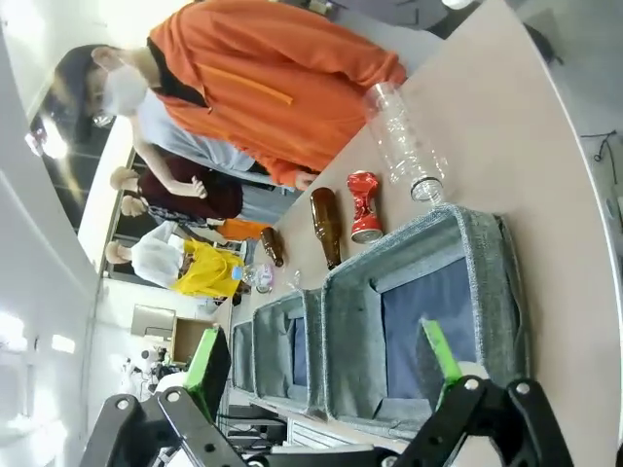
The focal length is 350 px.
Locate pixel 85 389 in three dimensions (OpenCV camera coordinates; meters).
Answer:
(-3.337, 2.196, 4.103)

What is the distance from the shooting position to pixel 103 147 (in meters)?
4.953

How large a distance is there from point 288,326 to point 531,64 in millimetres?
735

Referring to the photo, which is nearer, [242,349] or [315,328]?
[315,328]

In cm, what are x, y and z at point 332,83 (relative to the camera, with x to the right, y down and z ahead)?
(4.3, -33.2, 69.4)

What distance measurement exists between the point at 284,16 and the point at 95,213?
17.539 feet

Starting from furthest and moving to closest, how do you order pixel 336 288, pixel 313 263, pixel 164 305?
pixel 164 305 > pixel 313 263 > pixel 336 288

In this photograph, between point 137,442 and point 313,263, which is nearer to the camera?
point 137,442

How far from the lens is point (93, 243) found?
185.23 inches

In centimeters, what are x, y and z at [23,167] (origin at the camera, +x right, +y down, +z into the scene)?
(-238.3, -60.0, 217.3)

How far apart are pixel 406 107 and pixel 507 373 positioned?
16.33 inches

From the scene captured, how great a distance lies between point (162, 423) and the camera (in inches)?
3.57

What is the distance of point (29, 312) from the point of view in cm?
254.0

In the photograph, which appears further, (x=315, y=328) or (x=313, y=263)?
(x=313, y=263)

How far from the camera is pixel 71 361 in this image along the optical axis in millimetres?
3683

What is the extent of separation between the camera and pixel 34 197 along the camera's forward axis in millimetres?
2469

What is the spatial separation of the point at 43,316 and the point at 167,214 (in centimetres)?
222.7

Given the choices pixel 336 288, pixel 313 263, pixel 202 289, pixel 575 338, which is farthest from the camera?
pixel 202 289

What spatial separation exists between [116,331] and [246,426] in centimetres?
339.5

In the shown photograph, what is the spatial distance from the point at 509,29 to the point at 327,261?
51.7 cm

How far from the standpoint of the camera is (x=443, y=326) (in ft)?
1.295

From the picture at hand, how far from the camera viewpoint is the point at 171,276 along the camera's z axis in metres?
2.521

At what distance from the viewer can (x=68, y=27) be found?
132.47 inches
